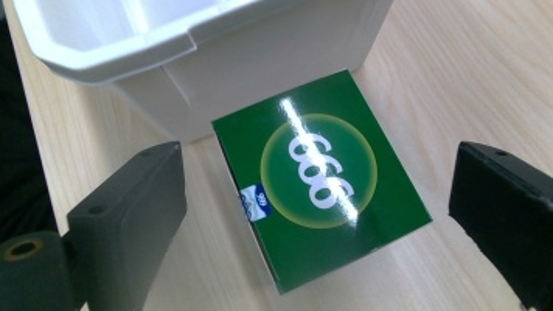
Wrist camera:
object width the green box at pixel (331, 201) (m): 0.072
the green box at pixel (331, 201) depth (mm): 149
